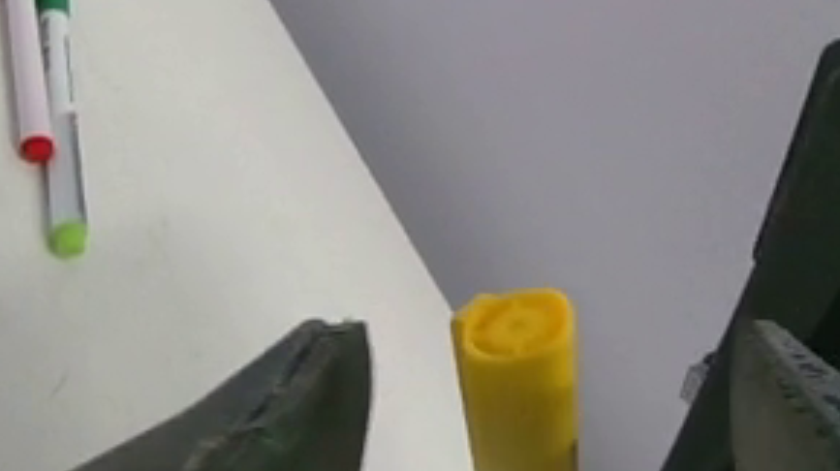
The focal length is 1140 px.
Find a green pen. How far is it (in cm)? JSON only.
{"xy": [68, 231], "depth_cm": 36.1}
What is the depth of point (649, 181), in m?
0.624
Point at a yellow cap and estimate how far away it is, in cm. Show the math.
Position in the image: (515, 341)
Endpoints: (468, 430), (576, 427)
Apparent size = √((576 - 468)² + (430 - 427)²) = 108 px
Physical size ≈ 1.2 cm
Distance = focal length × physical size / apparent size = 1140 × 1.2 / 108 = 12.7 cm
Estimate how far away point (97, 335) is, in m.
0.360
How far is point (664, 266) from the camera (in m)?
0.633
